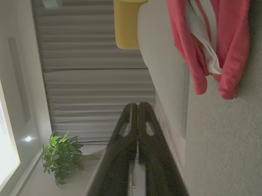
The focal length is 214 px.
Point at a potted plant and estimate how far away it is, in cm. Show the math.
Position in the image: (61, 157)
Edges: (44, 159), (80, 159)
Size in the image = 80 - 44 = 36 px
Actual size ≈ 59.4 cm
Depth = focal length × actual size / size in the image = 214 × 59.4 / 36 = 353.1 cm
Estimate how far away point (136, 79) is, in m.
4.069
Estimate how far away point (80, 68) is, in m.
3.967
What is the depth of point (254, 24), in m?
0.196
